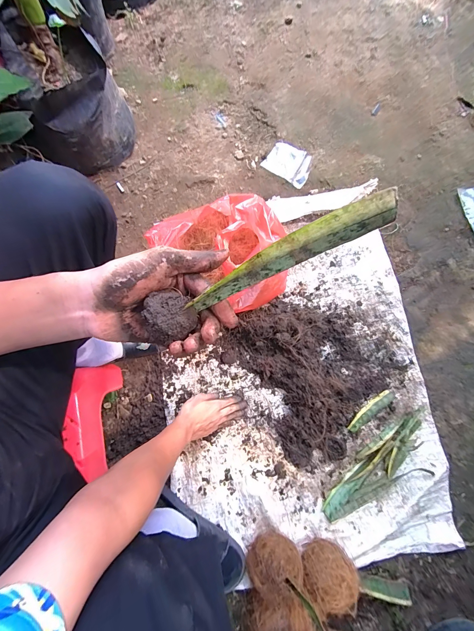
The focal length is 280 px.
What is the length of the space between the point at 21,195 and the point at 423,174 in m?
0.989

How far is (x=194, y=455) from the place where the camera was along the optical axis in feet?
2.109

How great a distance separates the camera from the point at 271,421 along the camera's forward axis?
0.671 metres

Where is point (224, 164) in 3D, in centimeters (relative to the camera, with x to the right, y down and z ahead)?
(-3.6, -44.9, 84.4)

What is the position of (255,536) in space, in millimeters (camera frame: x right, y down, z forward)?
(40, 477, 612)

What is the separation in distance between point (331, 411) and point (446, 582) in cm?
42.2

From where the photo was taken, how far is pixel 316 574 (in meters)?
0.538

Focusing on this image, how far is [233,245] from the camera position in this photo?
2.141 feet

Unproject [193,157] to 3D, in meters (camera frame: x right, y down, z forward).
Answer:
(-0.127, -0.462, 0.829)

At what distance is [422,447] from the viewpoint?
65.6 centimetres

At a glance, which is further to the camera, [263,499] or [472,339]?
[472,339]

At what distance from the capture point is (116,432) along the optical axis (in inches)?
26.49

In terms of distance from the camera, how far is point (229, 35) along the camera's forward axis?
0.918 m

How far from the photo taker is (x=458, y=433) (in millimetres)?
672

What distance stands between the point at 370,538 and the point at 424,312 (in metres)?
0.540

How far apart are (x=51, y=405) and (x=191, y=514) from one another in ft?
1.295

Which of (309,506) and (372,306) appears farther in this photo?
(372,306)

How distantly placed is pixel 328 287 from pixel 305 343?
0.183 meters

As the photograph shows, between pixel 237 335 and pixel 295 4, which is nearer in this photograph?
pixel 237 335

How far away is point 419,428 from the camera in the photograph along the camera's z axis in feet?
2.201

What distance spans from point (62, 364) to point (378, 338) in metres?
0.675
